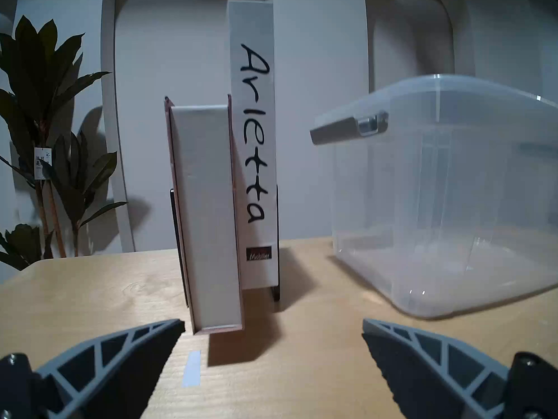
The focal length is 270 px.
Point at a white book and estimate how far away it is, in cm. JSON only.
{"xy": [253, 145], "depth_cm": 25.0}
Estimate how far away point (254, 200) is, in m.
0.26
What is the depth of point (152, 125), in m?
1.34
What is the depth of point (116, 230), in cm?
124.7
